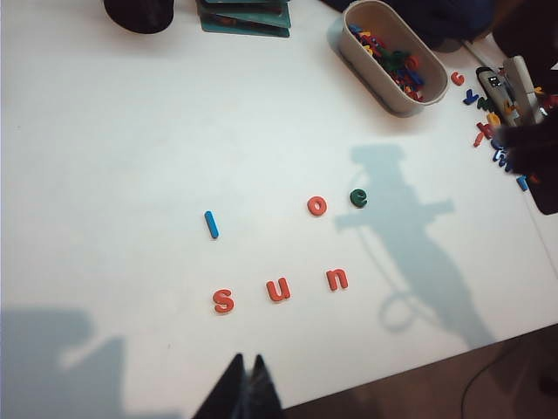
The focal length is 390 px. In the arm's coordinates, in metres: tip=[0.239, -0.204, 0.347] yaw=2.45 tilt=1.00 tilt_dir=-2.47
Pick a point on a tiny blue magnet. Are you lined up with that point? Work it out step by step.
Tiny blue magnet: pixel (207, 214)
Where the gripper would land if lowered straight down: (163, 396)
Error right in the picture ~ 0.018 m
Error up in the picture ~ 0.182 m
Picture right, in the arm's axes = (cos(yaw), sin(yaw)) = (cos(2.45), sin(2.45)) = (-0.770, 0.638)
Picture up, in the arm's axes = (-sin(yaw), cos(yaw)) = (-0.638, -0.770)
Move = error right * picture right + error up * picture up = 0.018 * (-0.770, 0.638) + 0.182 * (-0.638, -0.770) = (-0.130, -0.129) m
Target = tip + move = (0.239, -0.204) + (-0.130, -0.129) = (0.109, -0.333) m
Distance to move = sqrt((-0.130)**2 + (-0.129)**2) = 0.183 m
Lined up (within 0.02 m)? 0.183 >= 0.02, so no
